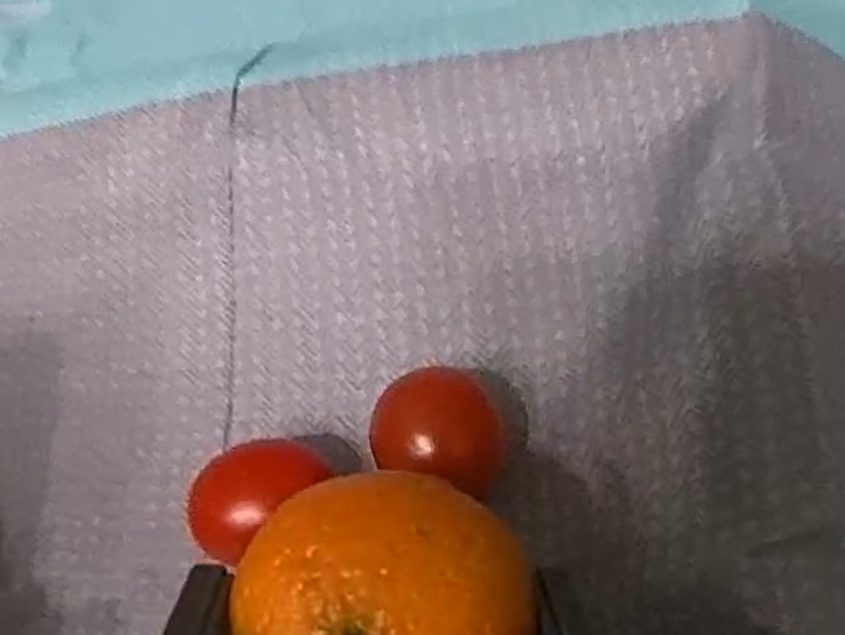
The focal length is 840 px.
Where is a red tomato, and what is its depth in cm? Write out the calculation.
Position in the image: (230, 500)
Opposite edges: (194, 537), (299, 442)
Span in pixels = sqrt((299 - 194)^2 + (537 - 442)^2) = 142 px
True span: about 2.8 cm
Distance from the camera = focal length * true span / span in pixels = 840 * 2.8 / 142 = 16.6 cm
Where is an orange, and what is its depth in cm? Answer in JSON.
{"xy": [382, 617], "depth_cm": 9.8}
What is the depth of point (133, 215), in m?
0.207
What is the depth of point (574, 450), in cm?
16.0
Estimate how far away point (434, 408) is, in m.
0.152
